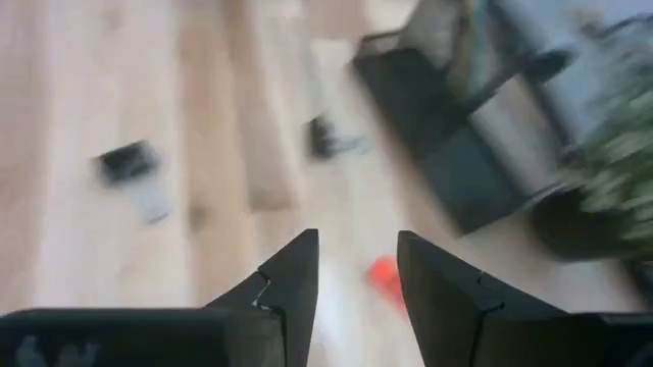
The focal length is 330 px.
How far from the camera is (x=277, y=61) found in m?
0.318

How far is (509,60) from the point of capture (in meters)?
0.293

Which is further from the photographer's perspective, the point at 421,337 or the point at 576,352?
the point at 421,337

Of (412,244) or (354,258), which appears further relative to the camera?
(354,258)

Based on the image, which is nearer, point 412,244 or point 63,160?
point 412,244

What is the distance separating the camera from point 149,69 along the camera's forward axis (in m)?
0.275

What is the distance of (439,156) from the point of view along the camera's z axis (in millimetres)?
323

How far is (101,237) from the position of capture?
0.704 feet

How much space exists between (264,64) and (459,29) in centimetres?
18.1

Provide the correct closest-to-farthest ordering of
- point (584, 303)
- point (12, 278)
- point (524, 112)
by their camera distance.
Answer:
point (12, 278)
point (584, 303)
point (524, 112)

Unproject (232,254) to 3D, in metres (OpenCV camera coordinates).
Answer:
(-0.068, 0.048, 0.234)

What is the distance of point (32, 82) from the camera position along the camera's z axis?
0.242 m

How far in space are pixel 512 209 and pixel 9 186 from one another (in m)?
0.401

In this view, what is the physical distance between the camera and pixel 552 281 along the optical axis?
0.307m

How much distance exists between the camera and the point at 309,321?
8.8cm

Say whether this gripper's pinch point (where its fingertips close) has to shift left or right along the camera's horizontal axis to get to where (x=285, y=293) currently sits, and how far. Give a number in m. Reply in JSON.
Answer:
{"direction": "left", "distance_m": 0.019}

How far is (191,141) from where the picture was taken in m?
0.260

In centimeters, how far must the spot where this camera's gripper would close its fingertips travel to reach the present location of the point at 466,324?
4.9

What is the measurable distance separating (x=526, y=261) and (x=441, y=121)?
15.7 cm

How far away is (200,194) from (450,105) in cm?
25.2

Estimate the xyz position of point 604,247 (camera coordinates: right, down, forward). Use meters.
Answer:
(0.221, 0.049, 0.262)

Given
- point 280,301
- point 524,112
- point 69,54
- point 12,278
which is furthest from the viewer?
point 524,112

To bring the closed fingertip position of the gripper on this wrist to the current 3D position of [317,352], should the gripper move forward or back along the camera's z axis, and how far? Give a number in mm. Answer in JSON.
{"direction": "forward", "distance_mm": 115}

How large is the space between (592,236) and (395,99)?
0.669 ft

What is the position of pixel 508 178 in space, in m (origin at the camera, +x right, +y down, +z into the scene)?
(0.185, -0.007, 0.340)

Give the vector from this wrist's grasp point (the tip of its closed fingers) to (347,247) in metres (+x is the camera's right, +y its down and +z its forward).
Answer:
(0.004, 0.030, 0.153)

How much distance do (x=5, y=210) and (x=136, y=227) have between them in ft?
0.245
